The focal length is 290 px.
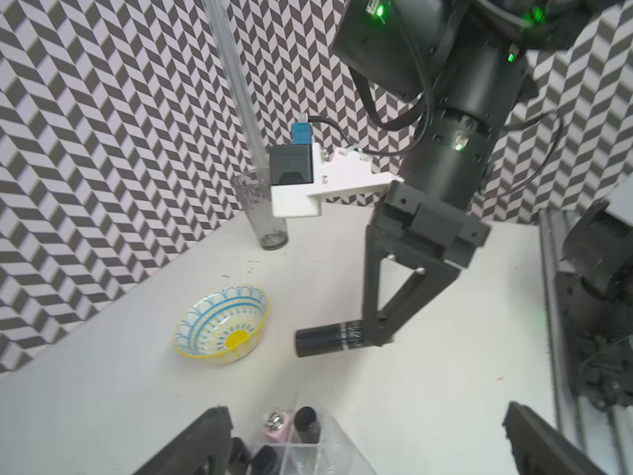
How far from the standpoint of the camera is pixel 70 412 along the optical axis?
386mm

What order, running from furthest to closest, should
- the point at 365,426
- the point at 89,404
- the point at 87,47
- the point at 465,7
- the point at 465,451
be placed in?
the point at 87,47 → the point at 89,404 → the point at 365,426 → the point at 465,451 → the point at 465,7

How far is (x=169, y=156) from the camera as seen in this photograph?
654 millimetres

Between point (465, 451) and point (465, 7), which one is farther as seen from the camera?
point (465, 451)

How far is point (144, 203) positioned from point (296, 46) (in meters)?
0.448

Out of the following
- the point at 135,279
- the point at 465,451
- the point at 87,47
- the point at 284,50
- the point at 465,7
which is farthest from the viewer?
the point at 284,50

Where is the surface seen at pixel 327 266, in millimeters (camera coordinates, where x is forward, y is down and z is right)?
(514, 52, 25)

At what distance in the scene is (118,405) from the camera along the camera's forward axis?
1.240ft

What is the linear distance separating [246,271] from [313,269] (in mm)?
128

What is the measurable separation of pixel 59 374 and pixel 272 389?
0.312m

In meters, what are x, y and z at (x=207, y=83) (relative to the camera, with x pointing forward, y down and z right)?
(0.709, -0.325, -0.239)

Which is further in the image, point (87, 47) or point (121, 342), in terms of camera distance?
point (87, 47)

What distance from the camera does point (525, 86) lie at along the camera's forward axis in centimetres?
17.8

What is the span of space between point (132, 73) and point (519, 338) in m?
0.750

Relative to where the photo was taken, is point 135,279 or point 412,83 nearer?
point 412,83

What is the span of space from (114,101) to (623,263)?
29.63 inches

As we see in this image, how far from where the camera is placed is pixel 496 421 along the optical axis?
26.2cm

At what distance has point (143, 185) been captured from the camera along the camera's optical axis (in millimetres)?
617

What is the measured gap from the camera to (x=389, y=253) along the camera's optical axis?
18.5 cm

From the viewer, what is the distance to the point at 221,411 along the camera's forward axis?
89 millimetres

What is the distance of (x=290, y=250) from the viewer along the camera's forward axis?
0.577 metres

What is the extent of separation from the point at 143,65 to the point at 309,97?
1.060ft

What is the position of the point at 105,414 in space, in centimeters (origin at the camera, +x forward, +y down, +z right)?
(37.2, 20.0, -24.9)
